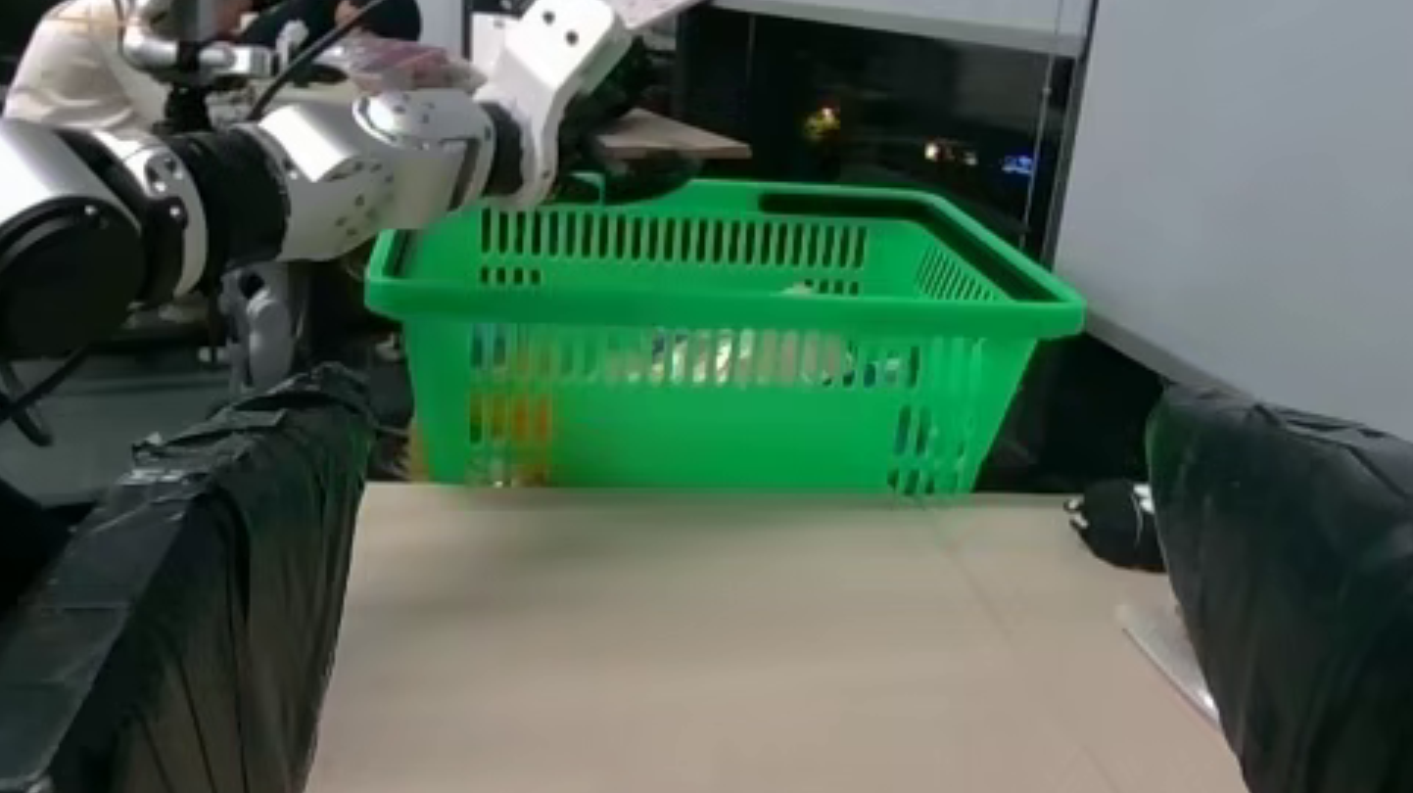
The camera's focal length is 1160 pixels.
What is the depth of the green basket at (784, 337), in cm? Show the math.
True span ≈ 34.1 cm
Opposite edges: (405, 328), (1031, 344)
Span in the image = sqrt((1031 - 405)^2 + (344 - 328)^2) = 626 px
Distance from the camera = focal length * true span / span in the image = 1160 * 34.1 / 626 = 63.2 cm
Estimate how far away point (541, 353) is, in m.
0.64
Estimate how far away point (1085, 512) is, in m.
0.60
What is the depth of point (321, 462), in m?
0.09
